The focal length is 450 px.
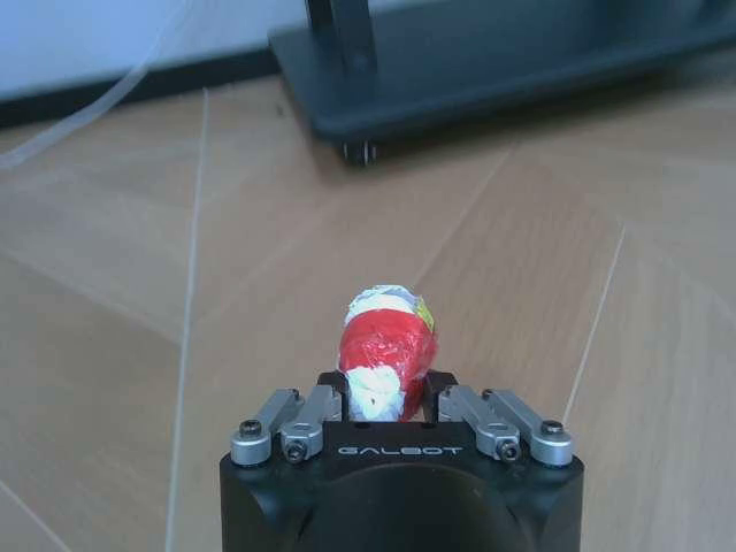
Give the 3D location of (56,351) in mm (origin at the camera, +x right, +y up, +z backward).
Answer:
(-257, -61, -377)

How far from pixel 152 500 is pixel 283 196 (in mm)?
340

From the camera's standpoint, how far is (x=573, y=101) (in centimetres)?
60.1

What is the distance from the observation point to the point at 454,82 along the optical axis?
48.6 centimetres

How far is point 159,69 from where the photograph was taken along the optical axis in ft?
2.60

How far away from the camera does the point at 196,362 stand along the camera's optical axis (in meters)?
0.35

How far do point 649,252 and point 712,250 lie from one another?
0.159ft

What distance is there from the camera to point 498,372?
0.31m

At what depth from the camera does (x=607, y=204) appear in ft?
1.41

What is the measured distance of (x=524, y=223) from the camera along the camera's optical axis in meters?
0.43

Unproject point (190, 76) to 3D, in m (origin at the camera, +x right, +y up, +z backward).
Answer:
(-0.310, 0.365, -0.808)

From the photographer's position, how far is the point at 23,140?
75.8cm

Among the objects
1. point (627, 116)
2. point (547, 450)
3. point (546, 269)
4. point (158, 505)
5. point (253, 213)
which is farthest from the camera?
point (627, 116)

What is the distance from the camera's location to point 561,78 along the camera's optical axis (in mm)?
486

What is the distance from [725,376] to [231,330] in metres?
0.35

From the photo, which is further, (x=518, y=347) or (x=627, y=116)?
(x=627, y=116)

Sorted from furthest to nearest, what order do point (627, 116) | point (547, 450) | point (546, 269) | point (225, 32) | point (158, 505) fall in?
point (225, 32), point (627, 116), point (546, 269), point (158, 505), point (547, 450)

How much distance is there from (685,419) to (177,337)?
1.198ft

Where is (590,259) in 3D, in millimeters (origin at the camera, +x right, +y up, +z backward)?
(193, 16, -379)

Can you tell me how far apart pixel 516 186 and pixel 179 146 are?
0.48 metres

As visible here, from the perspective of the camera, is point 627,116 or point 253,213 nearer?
point 253,213

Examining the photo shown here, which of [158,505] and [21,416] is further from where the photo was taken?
[21,416]

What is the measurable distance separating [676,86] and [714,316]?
1.416 feet
